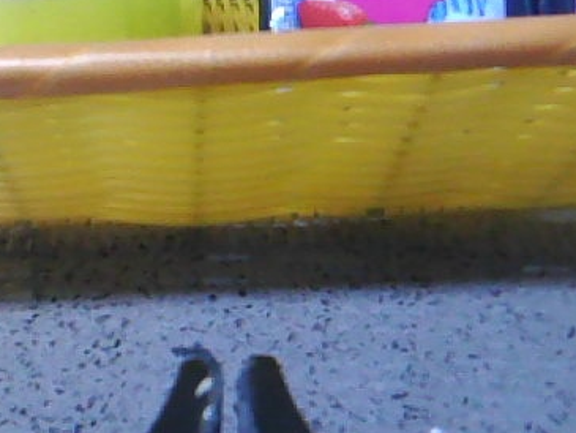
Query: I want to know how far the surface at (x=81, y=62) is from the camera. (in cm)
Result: The camera is 13.1 centimeters from the surface at (x=81, y=62).
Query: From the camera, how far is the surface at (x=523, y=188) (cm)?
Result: Somewhere near 19.4 centimeters.
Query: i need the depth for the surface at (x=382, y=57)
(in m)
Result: 0.138 meters from the camera.
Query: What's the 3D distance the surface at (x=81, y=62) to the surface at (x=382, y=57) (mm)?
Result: Close to 53 millimeters.
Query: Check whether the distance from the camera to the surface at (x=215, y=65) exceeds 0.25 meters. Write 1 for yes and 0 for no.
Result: 0
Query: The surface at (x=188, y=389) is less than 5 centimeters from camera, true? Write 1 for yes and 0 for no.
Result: 0
